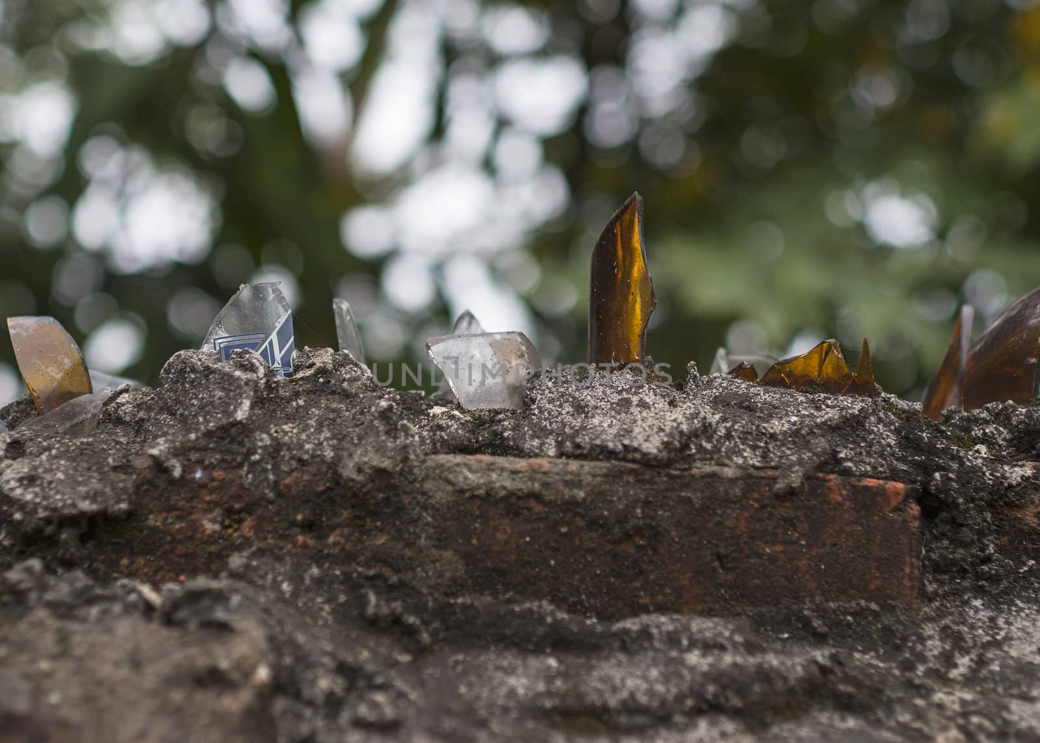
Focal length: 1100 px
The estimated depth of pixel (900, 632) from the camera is 41.9 cm.
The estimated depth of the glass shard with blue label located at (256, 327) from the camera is 48.4 cm.
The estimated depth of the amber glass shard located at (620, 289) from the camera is 47.7 cm.
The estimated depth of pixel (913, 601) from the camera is 42.9 cm.
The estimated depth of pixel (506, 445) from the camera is 43.6 cm.
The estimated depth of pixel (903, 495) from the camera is 42.9 cm.
